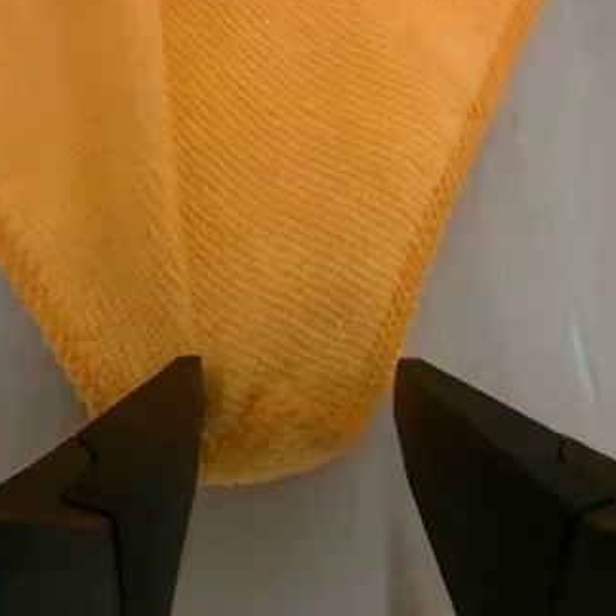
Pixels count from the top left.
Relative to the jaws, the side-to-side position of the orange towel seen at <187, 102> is 2.1 cm left.
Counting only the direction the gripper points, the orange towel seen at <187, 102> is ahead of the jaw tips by 2.1 cm.
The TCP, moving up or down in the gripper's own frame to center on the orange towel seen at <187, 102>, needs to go 4.6 cm up.
